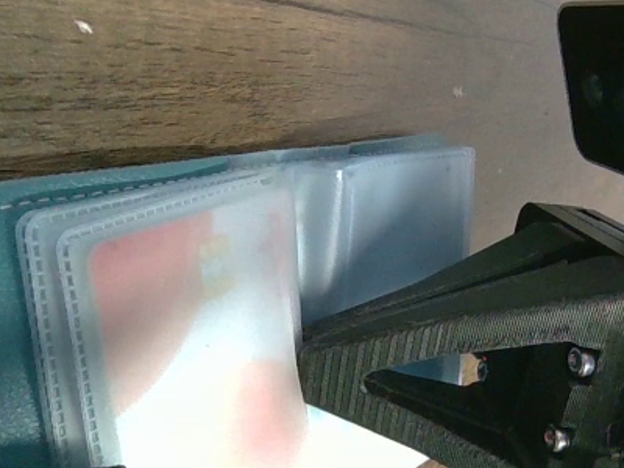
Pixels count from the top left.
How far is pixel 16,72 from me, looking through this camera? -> roughly 9 centimetres
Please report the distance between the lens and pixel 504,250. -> roughly 16 centimetres
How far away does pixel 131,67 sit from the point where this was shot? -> roughly 11 centimetres
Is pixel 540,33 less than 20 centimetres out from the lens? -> no
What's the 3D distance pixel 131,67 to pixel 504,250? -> roughly 10 centimetres
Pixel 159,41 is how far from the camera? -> roughly 11 centimetres
